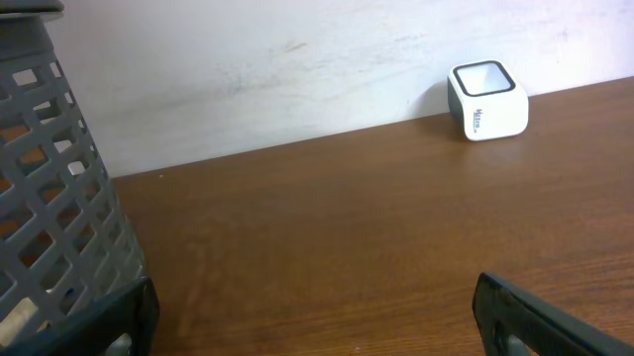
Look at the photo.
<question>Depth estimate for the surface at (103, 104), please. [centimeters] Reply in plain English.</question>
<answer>The surface at (103, 104) sits 60.6 centimeters from the camera.</answer>
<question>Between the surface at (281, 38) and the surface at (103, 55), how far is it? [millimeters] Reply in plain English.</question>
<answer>A straight line from the surface at (103, 55) to the surface at (281, 38) would be 318 millimeters long.</answer>
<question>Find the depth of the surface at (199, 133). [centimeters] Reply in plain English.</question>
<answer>In camera coordinates, the surface at (199, 133) has a depth of 63.5 centimeters.</answer>
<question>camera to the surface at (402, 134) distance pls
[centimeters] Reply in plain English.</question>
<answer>The distance between the lens and the surface at (402, 134) is 56.7 centimeters.</answer>
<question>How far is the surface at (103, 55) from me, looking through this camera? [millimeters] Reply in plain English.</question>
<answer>The surface at (103, 55) has a depth from the camera of 562 millimeters.</answer>
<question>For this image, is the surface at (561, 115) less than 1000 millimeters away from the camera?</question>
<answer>Yep</answer>
